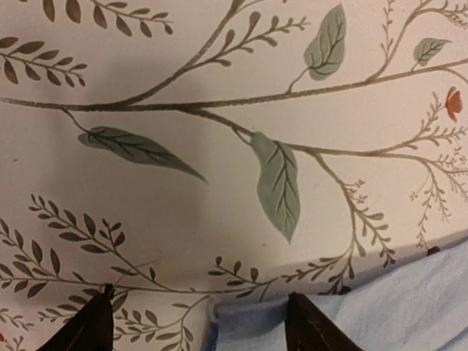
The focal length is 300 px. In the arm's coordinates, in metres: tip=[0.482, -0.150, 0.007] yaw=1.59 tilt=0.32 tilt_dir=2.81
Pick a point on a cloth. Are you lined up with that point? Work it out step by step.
Cloth: at (414, 319)
Going straight down, the gripper lands at: (197, 298)
Gap right in the image ≈ 0.121 m
Gap up in the image ≈ -0.041 m
Image right, in the arm's axes = (cos(yaw), sin(yaw)) = (cos(1.59), sin(1.59)) = (-0.019, 1.000)
Image up, in the arm's axes = (-sin(yaw), cos(yaw)) = (-1.000, -0.019)
Move = gap right * image right + gap up * image up = 0.121 * (-0.019, 1.000) + (-0.041) * (-1.000, -0.019) = (0.039, 0.122) m
Goal = tip + move = (0.482, -0.150) + (0.039, 0.122) = (0.521, -0.028) m
Distance to move = sqrt(0.039^2 + 0.122^2) = 0.128 m
Lined up (within 0.02 m)? 0.128 >= 0.02, so no
